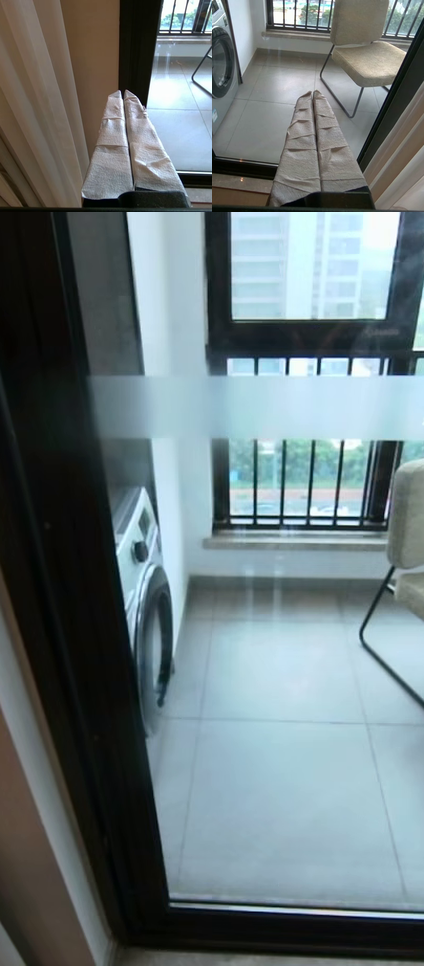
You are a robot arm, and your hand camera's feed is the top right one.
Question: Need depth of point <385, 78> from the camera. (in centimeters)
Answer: Approximately 136.4 centimeters

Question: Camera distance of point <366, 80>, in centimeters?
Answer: Approximately 132.0 centimeters

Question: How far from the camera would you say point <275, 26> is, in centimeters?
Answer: Approximately 215.1 centimeters

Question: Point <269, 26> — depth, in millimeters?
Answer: Approximately 2139 millimeters

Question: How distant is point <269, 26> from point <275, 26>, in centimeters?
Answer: Approximately 6.8 centimeters

